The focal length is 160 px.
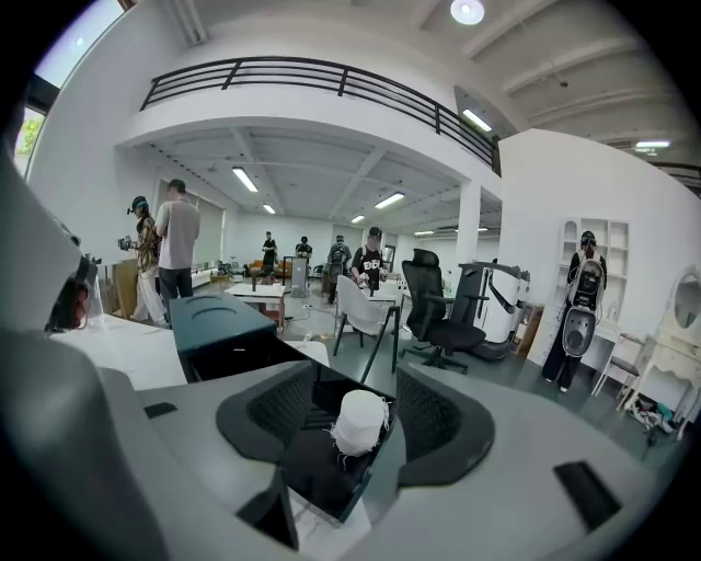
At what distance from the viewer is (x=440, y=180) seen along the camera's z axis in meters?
2.647

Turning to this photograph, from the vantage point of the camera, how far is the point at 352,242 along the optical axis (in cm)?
580.0

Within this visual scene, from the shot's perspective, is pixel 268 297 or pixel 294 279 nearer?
pixel 268 297

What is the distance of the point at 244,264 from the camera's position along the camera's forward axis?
5259 mm

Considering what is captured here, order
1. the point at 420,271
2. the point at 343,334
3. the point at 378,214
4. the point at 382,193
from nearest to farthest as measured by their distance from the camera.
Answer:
the point at 420,271 → the point at 343,334 → the point at 382,193 → the point at 378,214

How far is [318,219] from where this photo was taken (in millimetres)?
5407

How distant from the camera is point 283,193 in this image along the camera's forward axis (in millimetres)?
4272

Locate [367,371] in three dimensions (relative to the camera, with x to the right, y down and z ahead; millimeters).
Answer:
(118, 663, 1125)

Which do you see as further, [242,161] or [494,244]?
[494,244]

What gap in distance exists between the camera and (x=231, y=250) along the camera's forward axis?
16.463 feet

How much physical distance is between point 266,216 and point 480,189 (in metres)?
5.762

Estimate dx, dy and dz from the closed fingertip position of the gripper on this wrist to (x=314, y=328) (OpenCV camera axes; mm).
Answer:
(-598, 717, 2549)

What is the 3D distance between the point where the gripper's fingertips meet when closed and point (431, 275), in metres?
1.645

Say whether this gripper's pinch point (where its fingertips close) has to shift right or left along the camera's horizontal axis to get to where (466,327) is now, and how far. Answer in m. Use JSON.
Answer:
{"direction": "right", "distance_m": 1.018}

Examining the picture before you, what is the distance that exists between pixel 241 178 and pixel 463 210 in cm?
391.8

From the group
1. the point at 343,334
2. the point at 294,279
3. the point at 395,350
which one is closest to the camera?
the point at 395,350

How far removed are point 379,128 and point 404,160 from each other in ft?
3.239

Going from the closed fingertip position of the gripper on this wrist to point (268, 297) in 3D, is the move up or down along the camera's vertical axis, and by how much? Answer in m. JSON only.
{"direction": "down", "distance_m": 0.112}

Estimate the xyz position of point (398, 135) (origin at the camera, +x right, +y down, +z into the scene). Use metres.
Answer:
(0.562, -1.764, 1.571)

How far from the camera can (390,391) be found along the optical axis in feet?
3.625

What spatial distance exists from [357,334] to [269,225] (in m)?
4.944

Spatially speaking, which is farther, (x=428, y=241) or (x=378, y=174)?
(x=428, y=241)

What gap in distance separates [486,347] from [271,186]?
5.199 metres

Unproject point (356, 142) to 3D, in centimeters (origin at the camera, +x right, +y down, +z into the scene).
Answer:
(7.4, -202.3, 199.9)

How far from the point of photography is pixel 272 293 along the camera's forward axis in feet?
5.524

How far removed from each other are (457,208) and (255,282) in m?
4.859

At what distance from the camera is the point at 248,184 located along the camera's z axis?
2.819 m
